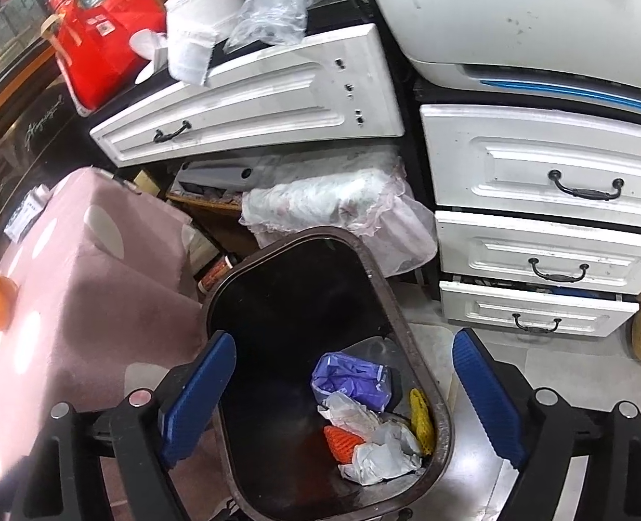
| pixel (518, 50) → the purple glove seen at (352, 380) length | 19.1 in. |
| viewer distance to pixel (518, 50) | 7.3 in. |
| sensor-to-purple glove seen at (352, 380) distance | 18.9 in. |
| real distance pixel (557, 403) to pixel (247, 241) | 36.6 in. |
| depth of pixel (437, 487) | 21.9 in. |
